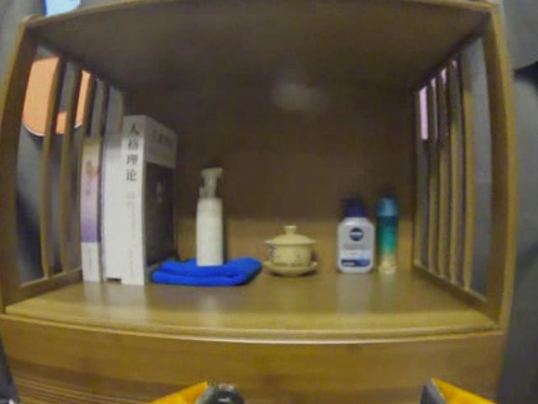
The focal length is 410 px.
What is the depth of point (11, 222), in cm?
36.5
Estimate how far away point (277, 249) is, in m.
0.635
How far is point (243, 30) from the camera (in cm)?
43.8
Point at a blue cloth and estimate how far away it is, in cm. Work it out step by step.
Location: (179, 272)
Opposite edges: (153, 274), (257, 271)
Span in pixels = √((257 − 153)² + (274 − 271)²) = 104 px
Physical span ≈ 15.2 cm
Depth = focal length × physical span / span in pixels = 410 × 15.2 / 104 = 59.9 cm
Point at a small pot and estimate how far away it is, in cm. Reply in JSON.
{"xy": [291, 245], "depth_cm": 63.2}
